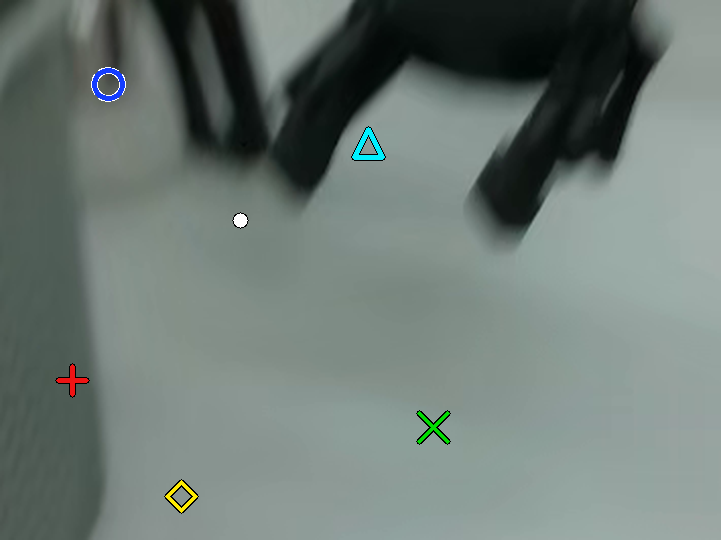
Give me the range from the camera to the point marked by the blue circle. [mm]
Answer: Along the camera's viewing axis, the point marked by the blue circle is 581 millimeters out.
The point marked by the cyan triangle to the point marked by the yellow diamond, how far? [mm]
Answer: A string stretched from the point marked by the cyan triangle to the point marked by the yellow diamond would measure 237 millimeters.
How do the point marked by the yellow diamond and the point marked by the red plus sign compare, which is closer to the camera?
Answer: Checking the point marked by the yellow diamond against the point marked by the red plus sign, the one with less depth is the point marked by the red plus sign.
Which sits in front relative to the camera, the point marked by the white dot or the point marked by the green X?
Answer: When the point marked by the white dot and the point marked by the green X are compared by distance to the camera, the closer is the point marked by the green X.
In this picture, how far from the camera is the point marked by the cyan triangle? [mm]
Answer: In this image, the depth of the point marked by the cyan triangle is roughly 593 millimeters.
